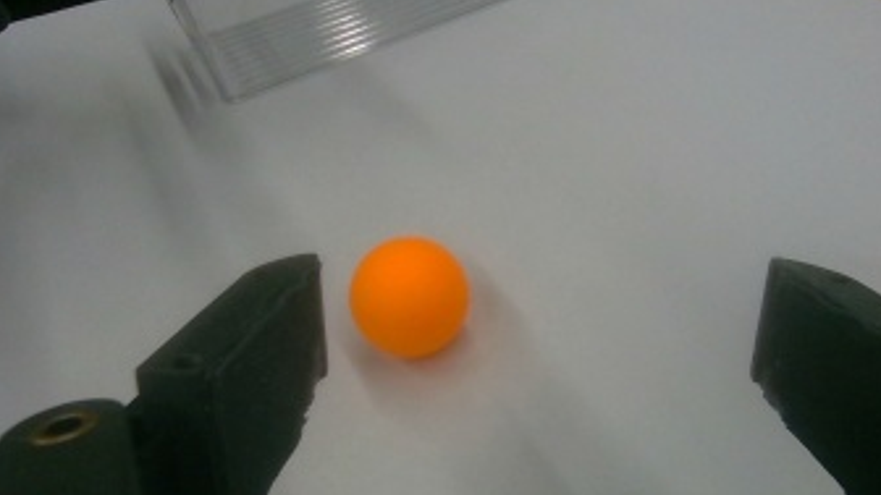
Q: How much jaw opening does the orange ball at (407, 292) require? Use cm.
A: About 3.8 cm.
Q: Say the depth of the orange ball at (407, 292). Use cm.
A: About 17.9 cm.
